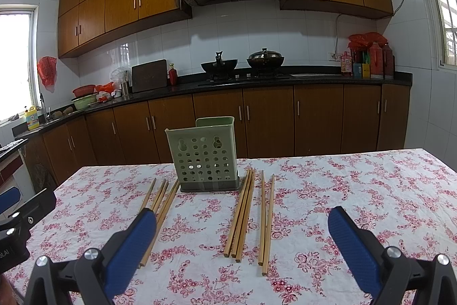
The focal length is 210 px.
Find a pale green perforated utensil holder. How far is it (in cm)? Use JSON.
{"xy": [203, 150], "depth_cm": 39.3}
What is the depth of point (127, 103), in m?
1.50
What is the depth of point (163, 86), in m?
1.92
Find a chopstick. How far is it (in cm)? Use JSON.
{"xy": [271, 201], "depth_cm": 37.8}
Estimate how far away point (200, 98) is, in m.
1.49
